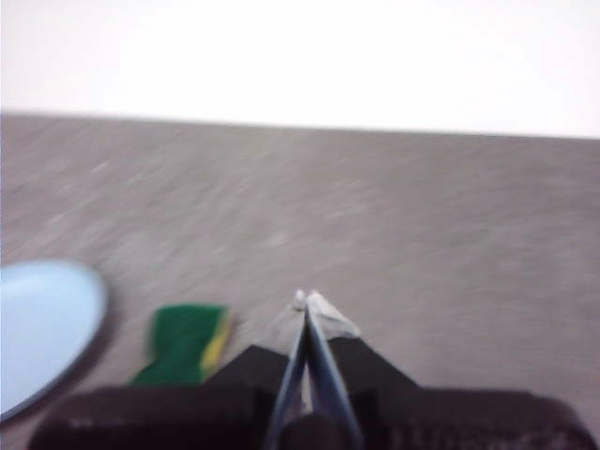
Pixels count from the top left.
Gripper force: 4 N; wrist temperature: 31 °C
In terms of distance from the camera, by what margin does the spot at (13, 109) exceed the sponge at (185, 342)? 54.0cm
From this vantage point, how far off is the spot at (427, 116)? 75.7cm
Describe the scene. A blurry view from a gripper shows a gray, faintly mottled surface with a bright white area behind it. A pale blue round object, possibly a plate, is at the left edge, next to a green and yellow object that looks like a sponge. Something small and whitish is by the tips of the dark gripper.
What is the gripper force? The gripper force is 4 N.
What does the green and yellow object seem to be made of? It seems to be made of sponge foam with a green scouring layer.
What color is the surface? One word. Gray
